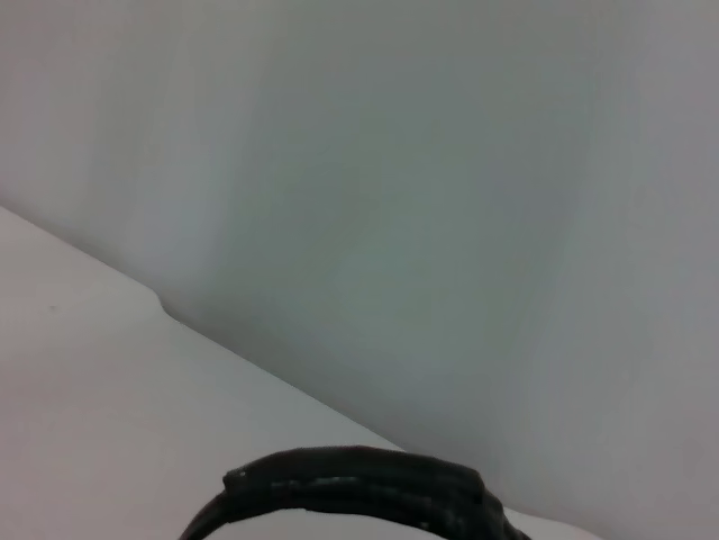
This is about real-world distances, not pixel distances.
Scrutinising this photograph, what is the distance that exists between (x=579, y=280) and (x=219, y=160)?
31.1 cm

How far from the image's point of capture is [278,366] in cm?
56.4

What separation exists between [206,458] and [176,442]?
22mm

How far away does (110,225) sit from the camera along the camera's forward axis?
2.160 ft

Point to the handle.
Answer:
(360,491)

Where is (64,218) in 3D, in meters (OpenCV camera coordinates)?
(-0.307, -0.054, 0.696)

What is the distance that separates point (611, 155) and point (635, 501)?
8.44 inches

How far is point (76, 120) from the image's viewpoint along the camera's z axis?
66.4cm

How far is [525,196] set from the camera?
0.436m

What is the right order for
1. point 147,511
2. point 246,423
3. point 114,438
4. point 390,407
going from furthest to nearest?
1. point 390,407
2. point 246,423
3. point 114,438
4. point 147,511

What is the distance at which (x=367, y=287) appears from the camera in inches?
20.05

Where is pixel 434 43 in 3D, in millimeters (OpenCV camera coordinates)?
(45, -152, 455)

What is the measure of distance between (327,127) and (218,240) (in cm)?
14.7

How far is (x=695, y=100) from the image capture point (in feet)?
1.235

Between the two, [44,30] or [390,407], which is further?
[44,30]

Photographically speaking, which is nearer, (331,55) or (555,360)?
(555,360)

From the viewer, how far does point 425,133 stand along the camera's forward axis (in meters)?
0.467

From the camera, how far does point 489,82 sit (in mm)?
439
